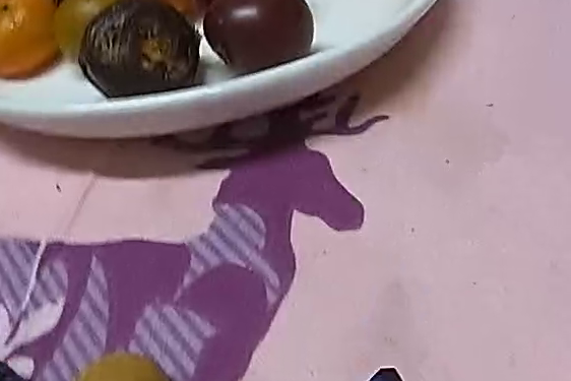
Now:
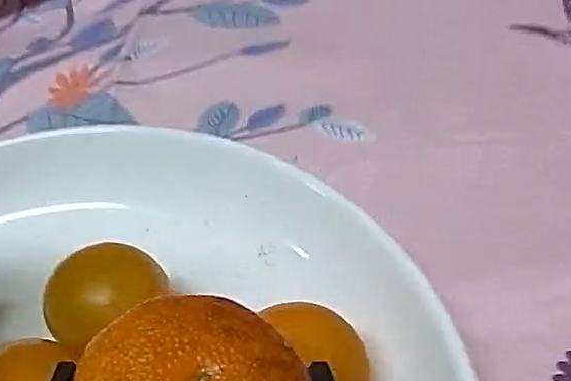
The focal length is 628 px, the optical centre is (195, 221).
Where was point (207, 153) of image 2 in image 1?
out of view
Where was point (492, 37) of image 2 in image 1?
out of view
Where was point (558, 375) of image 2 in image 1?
out of view
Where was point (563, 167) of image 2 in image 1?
out of view
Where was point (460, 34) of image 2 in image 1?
out of view
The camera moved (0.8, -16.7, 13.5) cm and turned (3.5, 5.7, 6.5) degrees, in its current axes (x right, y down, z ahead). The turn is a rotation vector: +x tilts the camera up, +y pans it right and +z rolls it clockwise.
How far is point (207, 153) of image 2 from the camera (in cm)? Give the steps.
Match in image 1: out of view, so can't triangulate
Depth ≈ 21.0 cm
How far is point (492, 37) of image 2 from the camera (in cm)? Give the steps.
Match in image 1: out of view, so can't triangulate
Depth ≈ 27.2 cm
